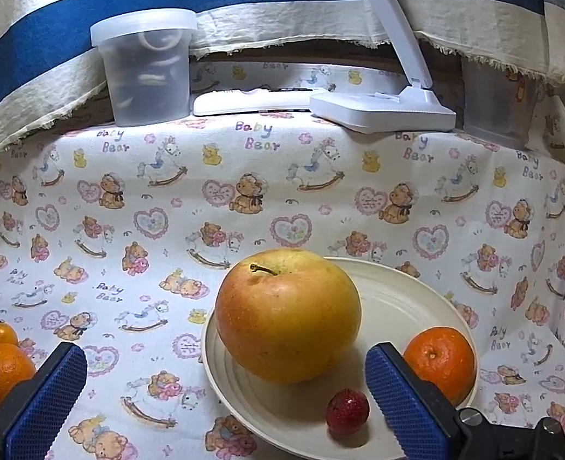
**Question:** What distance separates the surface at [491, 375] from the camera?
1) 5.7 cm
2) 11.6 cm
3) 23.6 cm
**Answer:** 3

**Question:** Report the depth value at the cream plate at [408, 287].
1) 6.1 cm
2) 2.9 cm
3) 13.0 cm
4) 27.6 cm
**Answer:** 4

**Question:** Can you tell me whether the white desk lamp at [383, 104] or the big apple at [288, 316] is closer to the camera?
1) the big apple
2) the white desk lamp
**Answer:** 1

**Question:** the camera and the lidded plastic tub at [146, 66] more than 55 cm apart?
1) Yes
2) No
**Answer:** 2

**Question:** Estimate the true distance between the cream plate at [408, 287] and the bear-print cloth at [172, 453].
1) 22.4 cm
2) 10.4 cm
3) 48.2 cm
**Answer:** 1

